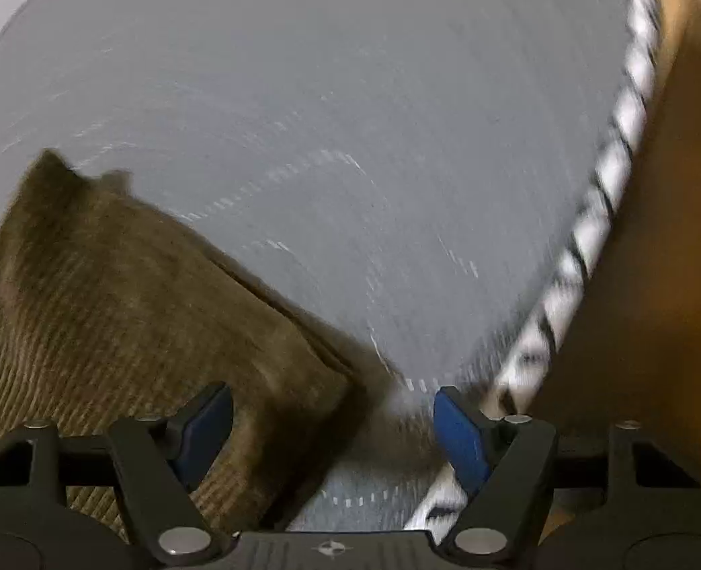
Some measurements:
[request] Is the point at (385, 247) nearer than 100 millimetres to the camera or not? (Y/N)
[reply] N
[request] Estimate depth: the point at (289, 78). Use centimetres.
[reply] 29.2 centimetres
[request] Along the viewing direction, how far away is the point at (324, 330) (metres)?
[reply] 0.223 metres
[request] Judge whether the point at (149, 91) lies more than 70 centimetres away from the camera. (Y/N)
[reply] N
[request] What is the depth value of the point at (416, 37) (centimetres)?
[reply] 27.6 centimetres
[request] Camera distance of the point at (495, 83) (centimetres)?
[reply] 25.0 centimetres
